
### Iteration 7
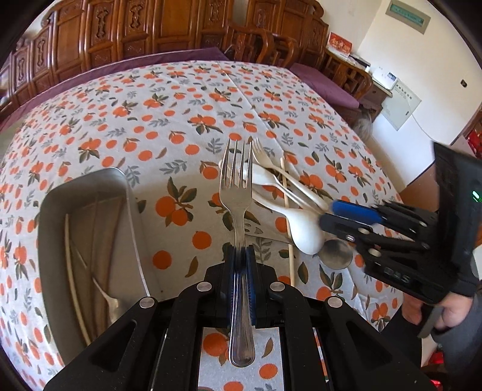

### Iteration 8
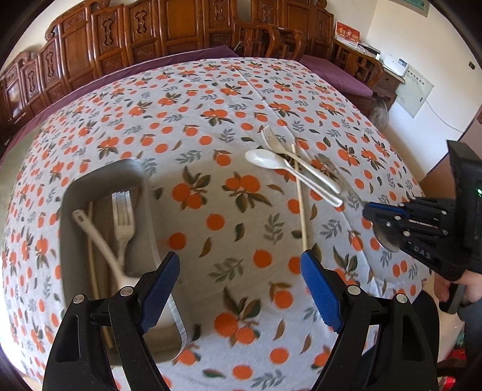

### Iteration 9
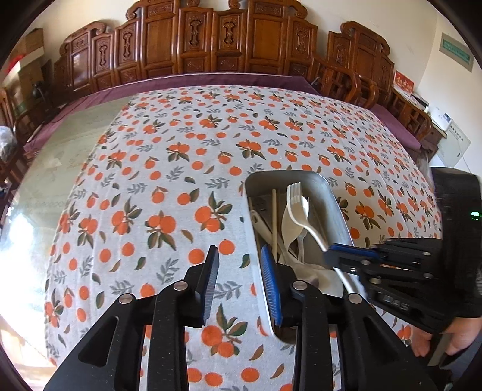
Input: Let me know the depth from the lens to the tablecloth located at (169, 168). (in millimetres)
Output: 305 millimetres
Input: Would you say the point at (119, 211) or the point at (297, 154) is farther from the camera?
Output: The point at (297, 154)
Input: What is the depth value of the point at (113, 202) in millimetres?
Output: 258 millimetres
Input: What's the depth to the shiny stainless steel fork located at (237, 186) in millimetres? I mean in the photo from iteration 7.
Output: 152 millimetres
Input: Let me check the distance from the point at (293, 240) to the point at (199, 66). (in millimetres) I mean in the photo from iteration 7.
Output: 534 millimetres
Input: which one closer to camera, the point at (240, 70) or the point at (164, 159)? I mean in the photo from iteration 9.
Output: The point at (164, 159)
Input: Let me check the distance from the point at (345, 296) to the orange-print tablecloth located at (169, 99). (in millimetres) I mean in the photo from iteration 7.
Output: 454 millimetres
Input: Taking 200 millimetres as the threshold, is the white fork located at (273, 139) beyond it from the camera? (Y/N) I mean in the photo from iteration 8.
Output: Y
